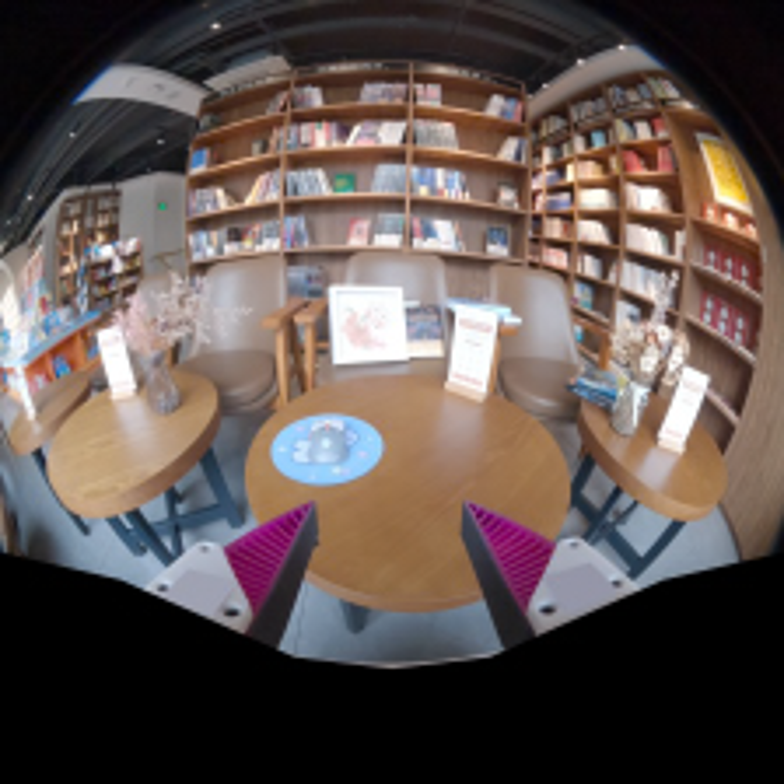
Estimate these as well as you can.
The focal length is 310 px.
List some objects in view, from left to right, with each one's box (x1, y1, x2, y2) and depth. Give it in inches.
1. glass vase: [144, 350, 182, 416], 21.7 in
2. gray leather chair: [178, 256, 304, 416], 43.7 in
3. blue round mat: [270, 413, 385, 486], 21.0 in
4. gray leather chair: [294, 248, 452, 388], 49.0 in
5. gray computer mouse: [308, 424, 346, 466], 19.4 in
6. white framed picture: [329, 287, 410, 364], 44.1 in
7. book: [332, 172, 357, 192], 72.4 in
8. book: [346, 217, 371, 245], 81.4 in
9. book: [406, 304, 444, 357], 47.5 in
10. white sign stand: [444, 304, 497, 402], 27.2 in
11. book: [486, 228, 511, 256], 78.6 in
12. gray leather chair: [490, 262, 602, 420], 47.3 in
13. glass vase: [609, 382, 651, 438], 22.2 in

